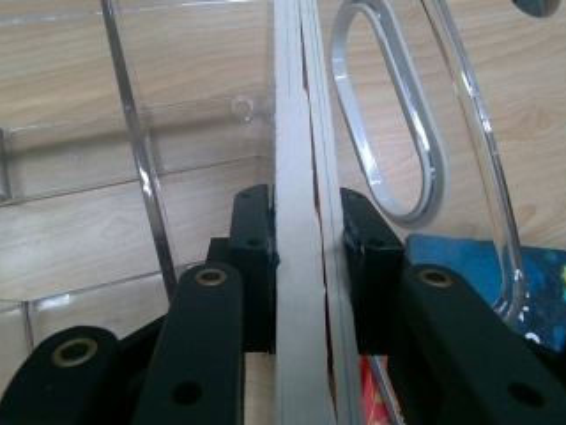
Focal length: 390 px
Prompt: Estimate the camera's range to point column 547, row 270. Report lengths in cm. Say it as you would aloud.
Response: twenty-three centimetres

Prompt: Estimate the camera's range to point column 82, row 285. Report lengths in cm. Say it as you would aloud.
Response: twenty centimetres

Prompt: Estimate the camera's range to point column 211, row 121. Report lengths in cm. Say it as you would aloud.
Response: twenty-four centimetres

